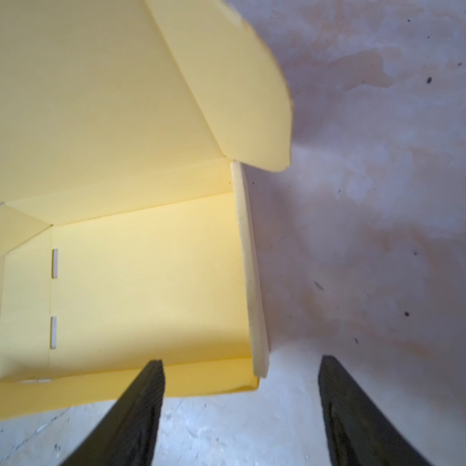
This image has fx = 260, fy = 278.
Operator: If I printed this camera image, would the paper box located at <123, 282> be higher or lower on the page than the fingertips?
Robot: higher
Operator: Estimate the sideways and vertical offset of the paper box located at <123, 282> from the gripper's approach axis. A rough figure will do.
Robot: 3in left, 1in down
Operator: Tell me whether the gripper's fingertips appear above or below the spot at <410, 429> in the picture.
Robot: above
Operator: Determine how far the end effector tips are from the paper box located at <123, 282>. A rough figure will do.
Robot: 5in
